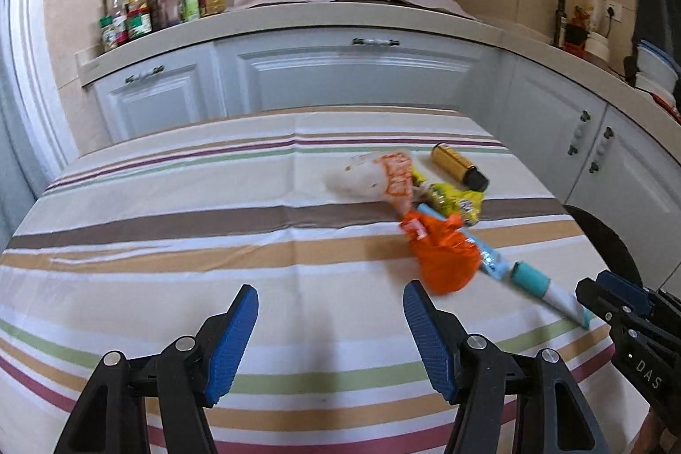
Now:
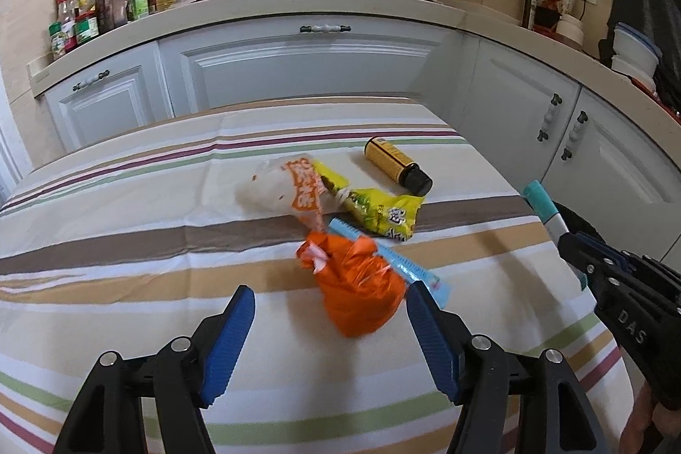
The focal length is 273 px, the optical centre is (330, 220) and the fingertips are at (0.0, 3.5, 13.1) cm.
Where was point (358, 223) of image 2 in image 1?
[436, 210]
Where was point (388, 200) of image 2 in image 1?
[457, 194]
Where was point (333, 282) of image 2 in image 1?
[431, 248]
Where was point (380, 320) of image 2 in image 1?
[462, 282]
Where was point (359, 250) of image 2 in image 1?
[453, 222]
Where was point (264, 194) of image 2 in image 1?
[356, 183]
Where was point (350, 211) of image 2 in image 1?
[429, 200]
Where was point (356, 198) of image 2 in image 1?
[435, 190]
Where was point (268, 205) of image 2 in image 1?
[361, 191]
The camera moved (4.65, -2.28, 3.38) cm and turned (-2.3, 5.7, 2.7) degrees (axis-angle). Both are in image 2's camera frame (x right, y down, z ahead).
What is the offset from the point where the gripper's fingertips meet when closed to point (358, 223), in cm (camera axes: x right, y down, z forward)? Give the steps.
Match in image 1: (436, 210)
Lens distortion: too large to triangulate
Depth ≈ 19.4 cm
Right of the camera = (x − centre x) × depth / focal length = (358 − 330) × 19.4 / 273 = 2.0 cm
Down from the camera = (y − centre y) × depth / focal length = (223 − 220) × 19.4 / 273 = 0.2 cm
From the fingertips = (right, down, depth) − fingertips = (2.0, 0.2, 19.4) − (0.0, 3.5, 13.1) = (2.0, -3.3, 6.3) cm
Between the fingers? no
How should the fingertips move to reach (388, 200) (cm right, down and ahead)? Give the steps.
Match in image 1: (457, 194)
Lens distortion: too large to triangulate
Depth ≈ 19.4 cm
Right of the camera = (x − centre x) × depth / focal length = (388 − 330) × 19.4 / 273 = 4.1 cm
Down from the camera = (y − centre y) × depth / focal length = (200 − 220) × 19.4 / 273 = -1.4 cm
From the fingertips = (right, down, depth) − fingertips = (4.1, -1.4, 19.4) − (0.0, 3.5, 13.1) = (4.1, -4.9, 6.3) cm
Between the fingers? no
